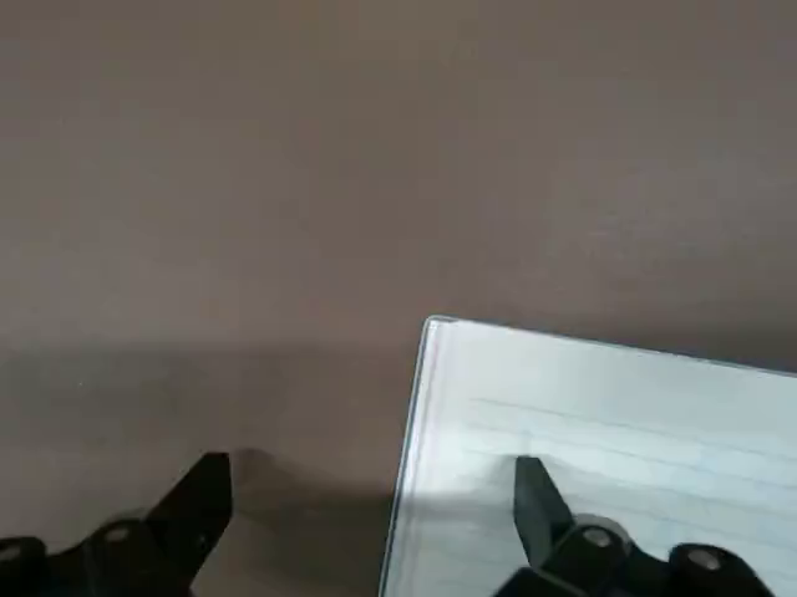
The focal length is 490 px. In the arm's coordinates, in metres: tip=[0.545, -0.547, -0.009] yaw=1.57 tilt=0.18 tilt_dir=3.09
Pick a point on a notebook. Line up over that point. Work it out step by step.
Notebook: pixel (674, 447)
Where the gripper would land: (375, 461)
Gap right in the image ≈ 0.089 m
Gap up in the image ≈ 0.008 m
Image right, in the arm's axes = (cos(yaw), sin(yaw)) = (cos(1.57), sin(1.57)) = (0.001, 1.000)
Image up, in the arm's axes = (-sin(yaw), cos(yaw)) = (-1.000, 0.001)
Move = gap right × image right + gap up × image up = 0.089 × (0.001, 1.000) + 0.008 × (-1.000, 0.001) = (-0.008, 0.089) m
New position = tip + move = (0.545, -0.547) + (-0.008, 0.089) = (0.537, -0.458) m
Distance to move = √((-0.008)² + 0.089²) = 0.089 m
Lined up before moving (within 0.02 m)? 0.089 ≥ 0.02, so no
